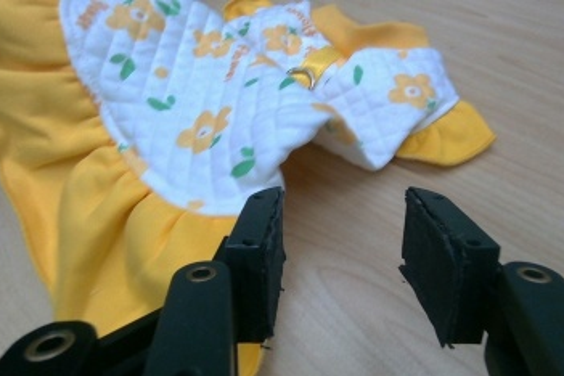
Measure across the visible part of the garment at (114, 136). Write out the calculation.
Physical size ≈ 16.3 cm
Opposite edges: (3, 184), (279, 66)
Apparent size = sqrt((279 - 3)^2 + (184 - 66)^2) = 300 px
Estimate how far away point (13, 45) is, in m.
0.190
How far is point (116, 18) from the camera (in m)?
0.197
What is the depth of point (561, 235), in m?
0.172
